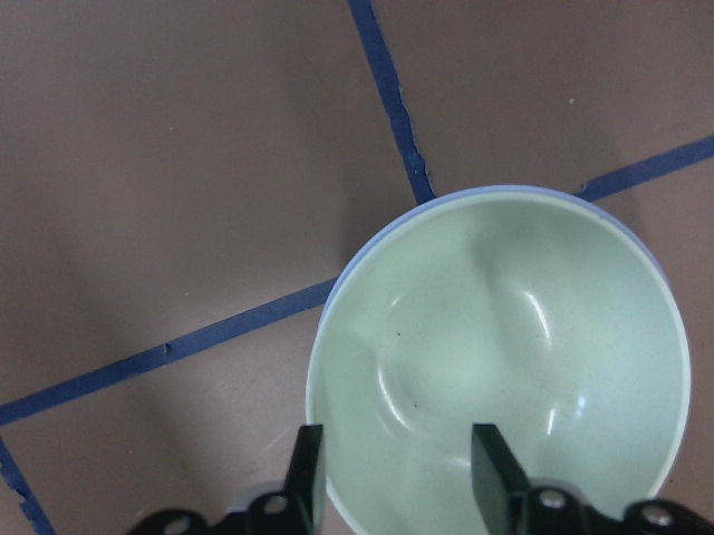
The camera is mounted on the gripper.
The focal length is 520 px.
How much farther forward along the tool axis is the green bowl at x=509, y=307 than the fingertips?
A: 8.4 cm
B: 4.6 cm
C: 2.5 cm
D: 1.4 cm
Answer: A
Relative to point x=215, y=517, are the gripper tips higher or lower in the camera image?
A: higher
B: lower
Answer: A
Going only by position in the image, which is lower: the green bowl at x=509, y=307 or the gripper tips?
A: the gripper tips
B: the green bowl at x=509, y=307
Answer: A
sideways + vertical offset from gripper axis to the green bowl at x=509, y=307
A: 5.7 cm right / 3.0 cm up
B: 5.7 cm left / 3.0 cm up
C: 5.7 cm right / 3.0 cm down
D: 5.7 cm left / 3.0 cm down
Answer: A
